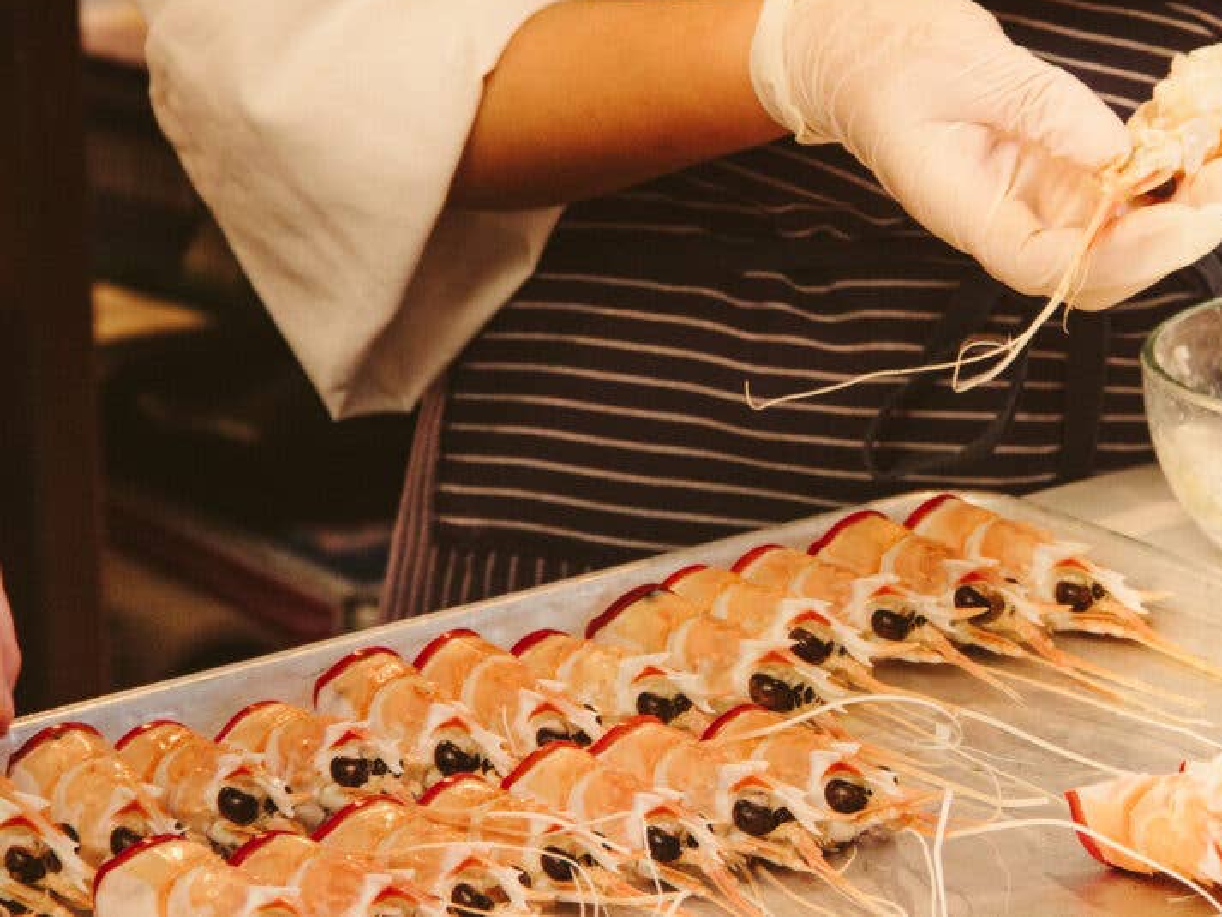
How far away does the prawn at (1145,175) sit from the point where this was shot? Round it.
=> 124 centimeters.
How far back from the lens is the latex glove at (977,132)? Round it.
=> 130 centimeters.
